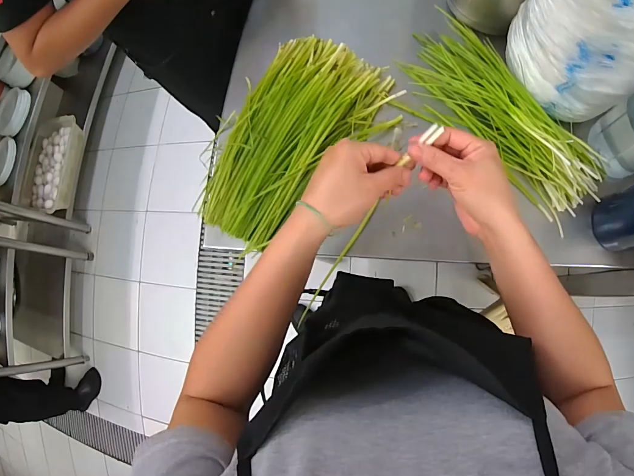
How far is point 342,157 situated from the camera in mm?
317

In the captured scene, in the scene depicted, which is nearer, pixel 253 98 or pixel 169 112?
pixel 253 98

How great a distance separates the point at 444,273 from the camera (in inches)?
49.65

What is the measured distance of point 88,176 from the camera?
1.691m

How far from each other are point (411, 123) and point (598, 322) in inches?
50.34

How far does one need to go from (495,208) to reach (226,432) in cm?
29.8

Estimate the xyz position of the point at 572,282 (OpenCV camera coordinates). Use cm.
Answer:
(48.7, 8.9, 59.8)

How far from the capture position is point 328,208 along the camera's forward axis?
31.4cm

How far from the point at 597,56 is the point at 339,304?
0.405m

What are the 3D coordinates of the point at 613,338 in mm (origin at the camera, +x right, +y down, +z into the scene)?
(1172, 418, 1121)

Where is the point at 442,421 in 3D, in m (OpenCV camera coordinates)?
(0.077, 0.119, 0.211)

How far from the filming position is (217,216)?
47.4cm

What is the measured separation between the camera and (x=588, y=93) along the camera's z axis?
295 millimetres

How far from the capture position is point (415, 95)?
1.515 feet

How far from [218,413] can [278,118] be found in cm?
33.8

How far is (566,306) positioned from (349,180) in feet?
0.761

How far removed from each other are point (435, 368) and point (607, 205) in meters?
0.318

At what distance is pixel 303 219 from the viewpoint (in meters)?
0.314

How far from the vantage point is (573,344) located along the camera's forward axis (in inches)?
10.80
